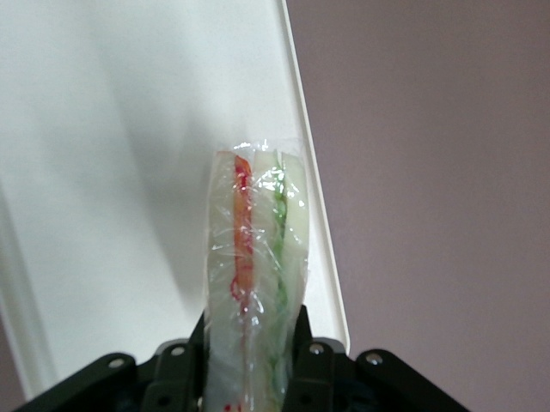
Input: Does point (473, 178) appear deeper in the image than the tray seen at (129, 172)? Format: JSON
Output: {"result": true}
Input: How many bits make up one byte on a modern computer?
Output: Eight bits
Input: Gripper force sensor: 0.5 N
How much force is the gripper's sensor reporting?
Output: The gripper's force sensor is reporting 0.5 N.
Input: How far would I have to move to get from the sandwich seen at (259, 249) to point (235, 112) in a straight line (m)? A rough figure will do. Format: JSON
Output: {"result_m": 0.16}
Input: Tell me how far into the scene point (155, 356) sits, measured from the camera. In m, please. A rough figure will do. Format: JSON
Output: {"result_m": 0.11}
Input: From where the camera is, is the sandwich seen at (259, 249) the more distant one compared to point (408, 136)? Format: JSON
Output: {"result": false}
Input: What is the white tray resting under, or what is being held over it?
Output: A wrapped sandwich held by the gripper is over the white tray.
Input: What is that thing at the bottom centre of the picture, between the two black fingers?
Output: It looks like a sandwich in clear plastic wrap, with red and green filling showing.
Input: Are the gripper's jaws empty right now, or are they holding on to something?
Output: They are holding on to something.
